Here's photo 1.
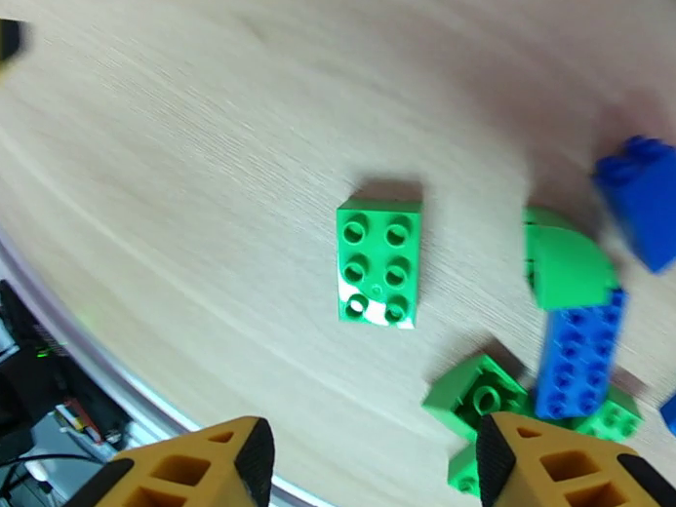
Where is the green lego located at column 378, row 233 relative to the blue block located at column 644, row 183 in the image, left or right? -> left
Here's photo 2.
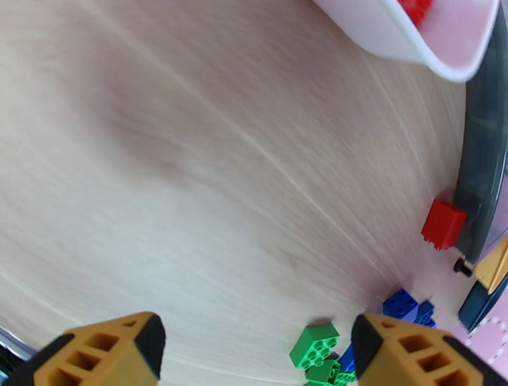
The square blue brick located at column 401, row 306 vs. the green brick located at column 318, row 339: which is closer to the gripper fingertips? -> green brick
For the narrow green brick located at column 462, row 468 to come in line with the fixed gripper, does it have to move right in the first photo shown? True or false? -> False.
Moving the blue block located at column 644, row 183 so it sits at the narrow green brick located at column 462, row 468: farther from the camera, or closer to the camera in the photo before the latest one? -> farther
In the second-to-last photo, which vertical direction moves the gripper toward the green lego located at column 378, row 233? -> up
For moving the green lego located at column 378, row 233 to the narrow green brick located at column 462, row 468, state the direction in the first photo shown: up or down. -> down
